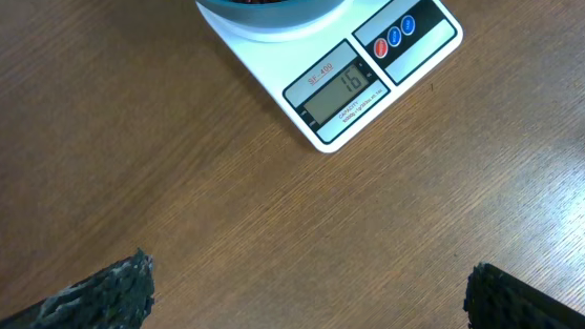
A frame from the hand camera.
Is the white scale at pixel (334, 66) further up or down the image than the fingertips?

up

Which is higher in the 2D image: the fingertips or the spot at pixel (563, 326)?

the fingertips

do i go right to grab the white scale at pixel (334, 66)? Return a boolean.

true

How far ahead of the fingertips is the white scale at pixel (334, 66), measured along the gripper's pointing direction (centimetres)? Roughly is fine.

20 cm

